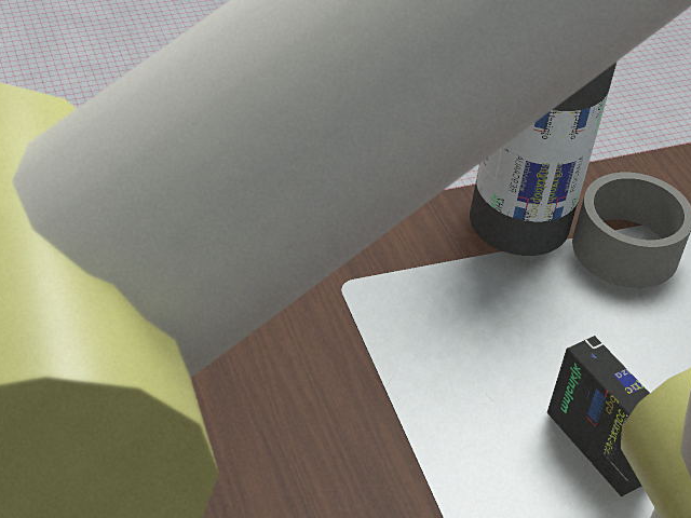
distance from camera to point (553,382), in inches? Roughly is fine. 38 in
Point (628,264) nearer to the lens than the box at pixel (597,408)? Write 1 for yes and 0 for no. 0
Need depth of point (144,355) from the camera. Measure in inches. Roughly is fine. 11 in
